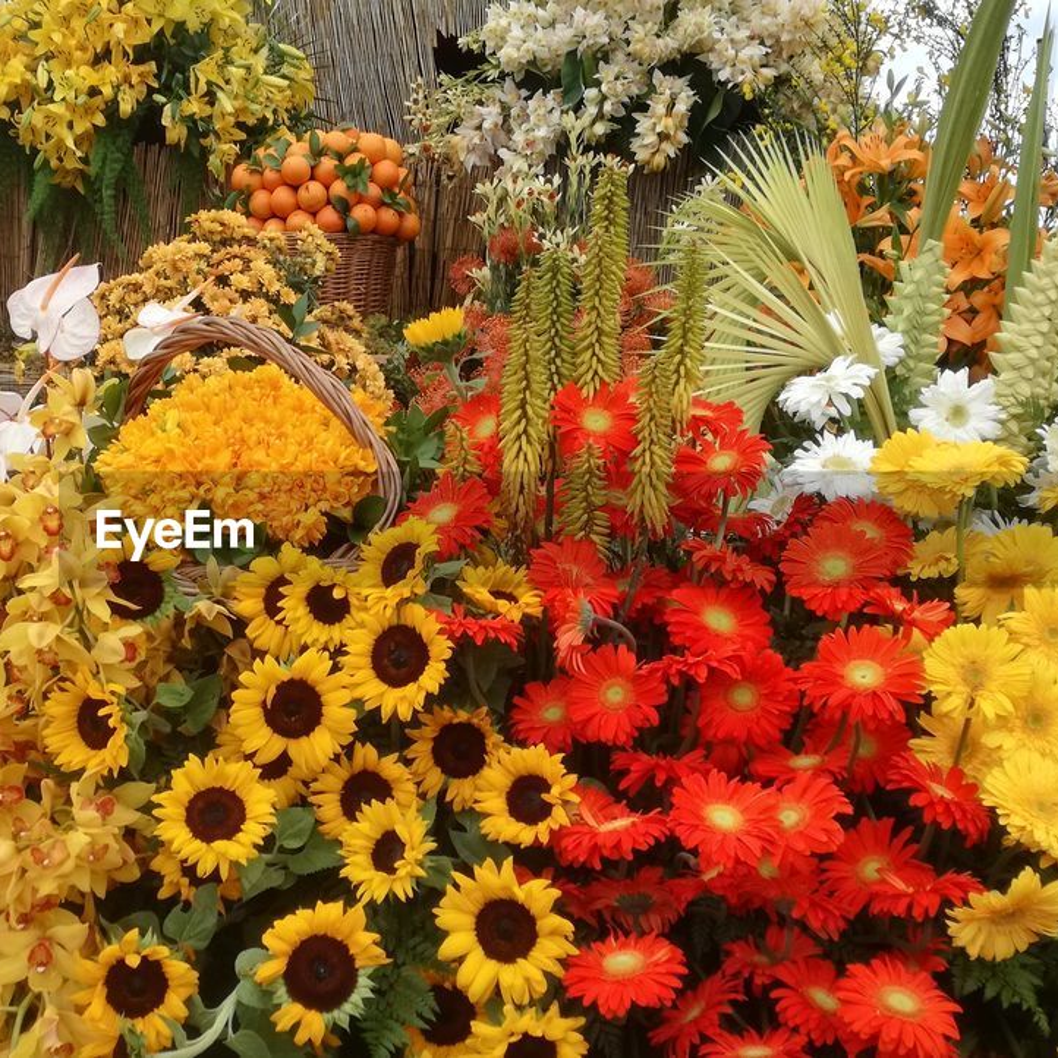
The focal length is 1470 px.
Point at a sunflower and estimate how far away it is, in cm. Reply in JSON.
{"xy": [501, 932], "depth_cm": 130.3}
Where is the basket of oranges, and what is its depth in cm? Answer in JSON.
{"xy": [337, 205], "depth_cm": 295.2}
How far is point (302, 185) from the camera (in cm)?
295.9
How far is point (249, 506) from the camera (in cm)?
152.8
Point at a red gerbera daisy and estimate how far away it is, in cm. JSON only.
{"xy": [626, 975], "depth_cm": 126.4}
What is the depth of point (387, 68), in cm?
395.2
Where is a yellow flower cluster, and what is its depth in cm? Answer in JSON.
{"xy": [241, 454], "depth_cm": 151.8}
